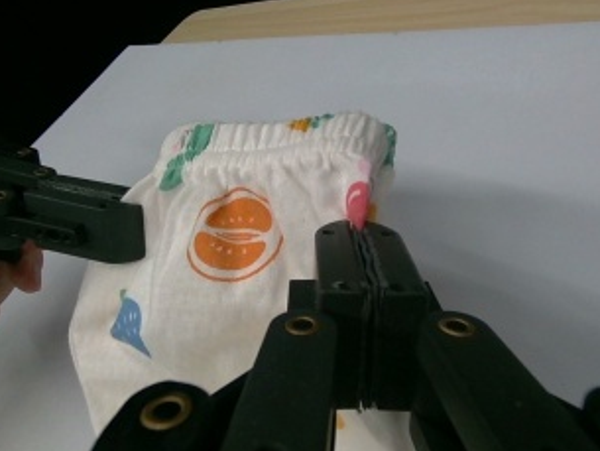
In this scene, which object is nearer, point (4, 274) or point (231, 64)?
point (4, 274)

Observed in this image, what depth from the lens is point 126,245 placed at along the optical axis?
0.491 feet

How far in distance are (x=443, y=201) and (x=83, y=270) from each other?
231 millimetres

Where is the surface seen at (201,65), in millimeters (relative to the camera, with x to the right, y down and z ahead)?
(-91, -148, 397)

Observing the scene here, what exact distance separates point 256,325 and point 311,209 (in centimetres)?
3.6

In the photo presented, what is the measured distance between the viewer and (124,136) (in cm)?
38.7

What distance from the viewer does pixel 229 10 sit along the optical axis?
0.521 meters

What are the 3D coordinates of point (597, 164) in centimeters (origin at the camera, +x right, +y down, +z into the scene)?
(11.1, -2.3, 15.6)

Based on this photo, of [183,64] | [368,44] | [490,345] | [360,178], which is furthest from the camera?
[183,64]

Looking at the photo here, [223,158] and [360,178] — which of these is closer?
[360,178]

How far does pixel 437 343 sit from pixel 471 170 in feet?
0.446

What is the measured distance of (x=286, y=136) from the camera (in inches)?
5.17

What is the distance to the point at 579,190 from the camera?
0.504ft

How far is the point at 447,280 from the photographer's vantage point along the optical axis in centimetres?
15.8

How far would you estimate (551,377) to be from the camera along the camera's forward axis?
12.5cm

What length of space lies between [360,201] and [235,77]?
0.912 feet

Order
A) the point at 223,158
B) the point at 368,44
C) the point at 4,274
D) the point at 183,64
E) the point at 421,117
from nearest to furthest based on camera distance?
the point at 223,158 < the point at 4,274 < the point at 421,117 < the point at 368,44 < the point at 183,64

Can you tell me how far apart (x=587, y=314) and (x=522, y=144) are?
78 mm

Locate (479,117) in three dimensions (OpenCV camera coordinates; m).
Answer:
(0.084, -0.051, 0.197)

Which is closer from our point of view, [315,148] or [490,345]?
[490,345]

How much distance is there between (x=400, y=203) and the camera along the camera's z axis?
7.49 inches

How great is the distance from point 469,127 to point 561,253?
0.255ft

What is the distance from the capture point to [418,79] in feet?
0.771
